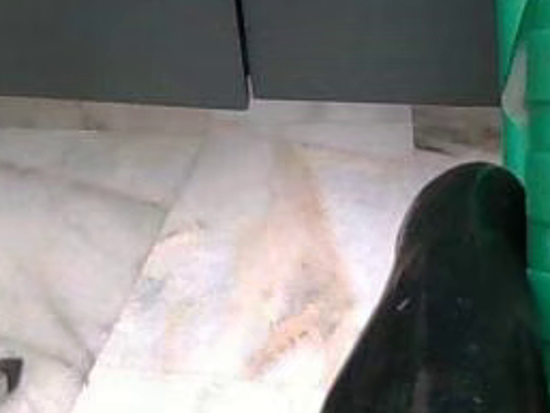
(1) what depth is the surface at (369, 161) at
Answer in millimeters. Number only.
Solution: 970
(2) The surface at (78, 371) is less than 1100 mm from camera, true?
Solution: yes
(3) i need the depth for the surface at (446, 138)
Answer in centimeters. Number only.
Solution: 97.8
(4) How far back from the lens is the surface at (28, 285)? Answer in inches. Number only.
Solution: 36.6
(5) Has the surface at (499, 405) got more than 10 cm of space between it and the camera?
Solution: no
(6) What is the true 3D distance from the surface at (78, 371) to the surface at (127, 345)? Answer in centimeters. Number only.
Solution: 5.2
